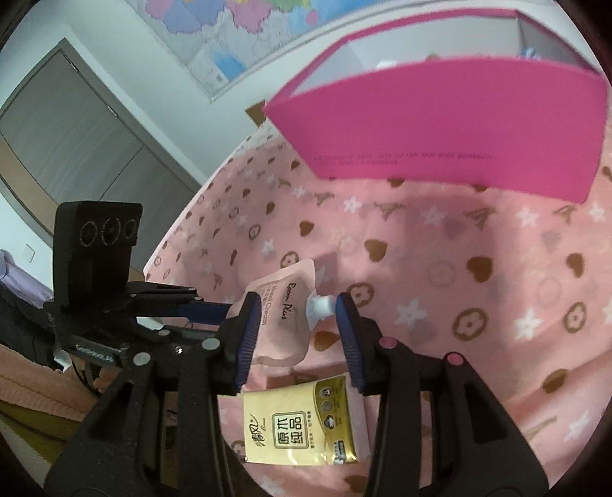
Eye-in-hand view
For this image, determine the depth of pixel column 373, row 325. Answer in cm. 9.0 cm.
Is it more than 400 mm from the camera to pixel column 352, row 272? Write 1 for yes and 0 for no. 0
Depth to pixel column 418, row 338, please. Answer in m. 0.115 m.
